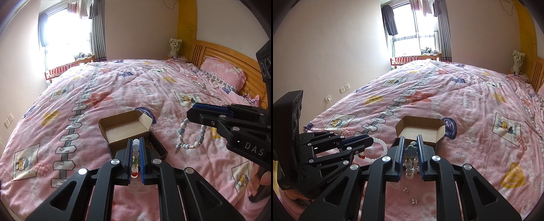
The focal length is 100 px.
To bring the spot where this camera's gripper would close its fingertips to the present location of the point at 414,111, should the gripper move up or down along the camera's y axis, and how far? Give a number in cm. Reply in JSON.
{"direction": "up", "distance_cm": 4.1}

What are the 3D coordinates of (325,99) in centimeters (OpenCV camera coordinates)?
(-128.0, -19.1, 119.9)

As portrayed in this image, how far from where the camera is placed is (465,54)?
152.1 centimetres

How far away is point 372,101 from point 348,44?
145.1 centimetres

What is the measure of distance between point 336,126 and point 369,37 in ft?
6.234

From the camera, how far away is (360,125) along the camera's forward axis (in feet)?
1.520

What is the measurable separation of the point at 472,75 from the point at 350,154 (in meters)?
1.143

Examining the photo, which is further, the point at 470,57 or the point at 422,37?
the point at 422,37

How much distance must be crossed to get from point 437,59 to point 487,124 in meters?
2.107

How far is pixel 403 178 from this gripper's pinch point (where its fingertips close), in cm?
21.8

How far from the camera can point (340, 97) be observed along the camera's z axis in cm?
142.5

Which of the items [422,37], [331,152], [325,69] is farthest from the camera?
[422,37]

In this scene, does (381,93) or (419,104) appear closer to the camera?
(419,104)

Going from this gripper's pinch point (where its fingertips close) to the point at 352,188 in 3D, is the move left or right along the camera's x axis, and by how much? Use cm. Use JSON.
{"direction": "left", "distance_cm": 3.8}

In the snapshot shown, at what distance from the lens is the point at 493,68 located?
1.326 m

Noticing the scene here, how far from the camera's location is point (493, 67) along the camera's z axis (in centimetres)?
130.6

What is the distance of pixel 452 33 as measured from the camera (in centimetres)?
142.7

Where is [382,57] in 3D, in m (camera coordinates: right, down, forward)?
(-0.605, -1.214, 2.022)

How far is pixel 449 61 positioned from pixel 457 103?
218.8 centimetres

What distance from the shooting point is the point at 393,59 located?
7.580 ft

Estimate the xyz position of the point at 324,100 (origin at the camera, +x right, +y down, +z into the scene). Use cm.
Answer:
(-128.9, -17.5, 119.2)

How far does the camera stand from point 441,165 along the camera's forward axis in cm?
7.1

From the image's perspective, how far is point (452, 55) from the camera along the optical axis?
1.698 metres

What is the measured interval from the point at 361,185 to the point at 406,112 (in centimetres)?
46.0

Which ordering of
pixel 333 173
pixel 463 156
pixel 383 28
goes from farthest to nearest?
pixel 383 28
pixel 463 156
pixel 333 173

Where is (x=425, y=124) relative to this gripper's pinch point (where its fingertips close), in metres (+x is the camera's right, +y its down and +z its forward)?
(0.066, 0.018, 0.303)

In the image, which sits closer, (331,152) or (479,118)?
(331,152)
